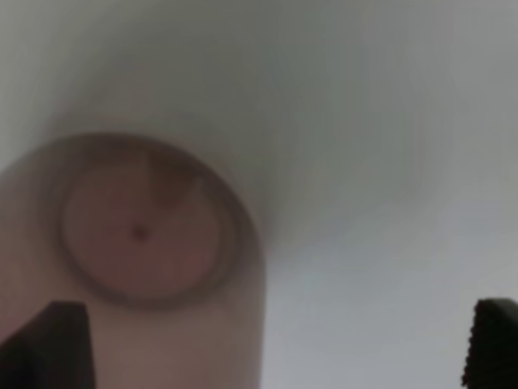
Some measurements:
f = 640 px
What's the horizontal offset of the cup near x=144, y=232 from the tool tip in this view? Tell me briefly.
I'd say 3.1 cm left.
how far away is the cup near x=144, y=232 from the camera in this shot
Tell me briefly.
About 15.5 cm.
